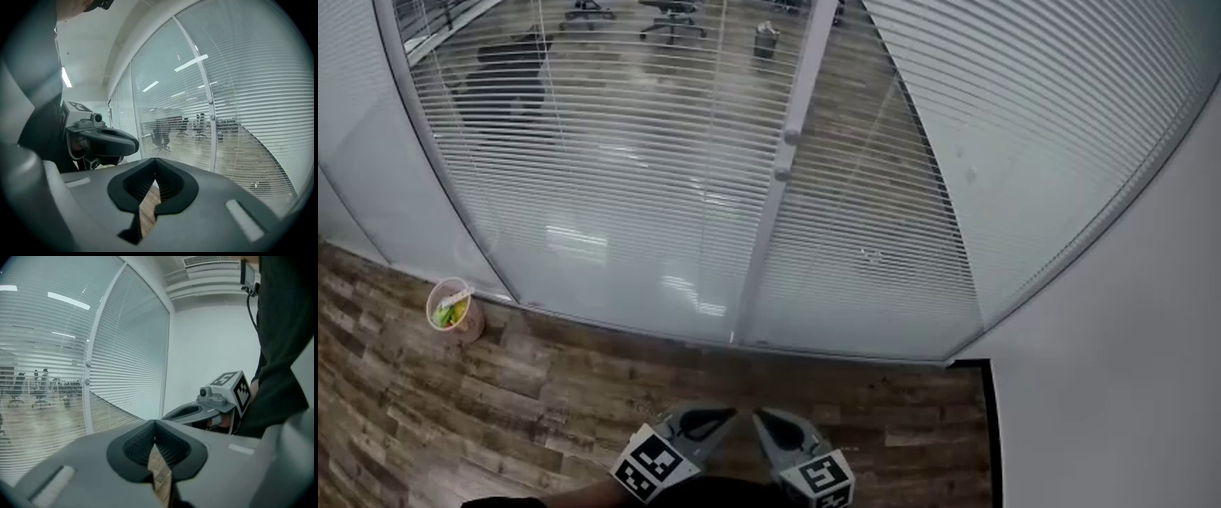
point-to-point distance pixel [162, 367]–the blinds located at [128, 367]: 465 millimeters
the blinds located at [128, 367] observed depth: 539 millimeters
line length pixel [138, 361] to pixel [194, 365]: 637 millimeters
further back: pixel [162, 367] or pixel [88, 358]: pixel [162, 367]
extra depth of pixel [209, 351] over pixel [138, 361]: 225 millimeters
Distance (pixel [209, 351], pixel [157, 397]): 796 millimeters
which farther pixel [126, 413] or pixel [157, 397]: pixel [157, 397]
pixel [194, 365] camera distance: 894 millimeters
